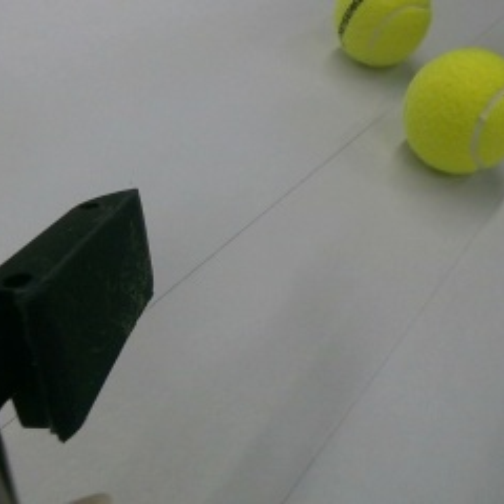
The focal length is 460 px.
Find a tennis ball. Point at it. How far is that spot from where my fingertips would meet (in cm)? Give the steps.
Where the fingertips would meet: pixel (334, 232), depth ≈ 10.8 cm
Tennis ball: pixel (467, 95), depth ≈ 22.4 cm
Ahead = object depth − fingertip depth = 22.4 − 10.8 = 11.6 cm
Right of the fingertips ≈ 7.0 cm
Down from the fingertips ≈ -7.3 cm
Distance = √(ahead² + right² + down²) = √(11.6² + 7.0² + (-7.3)²) = 15.4 cm
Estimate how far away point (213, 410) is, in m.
0.169
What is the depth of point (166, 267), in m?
0.205
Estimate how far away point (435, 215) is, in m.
0.249
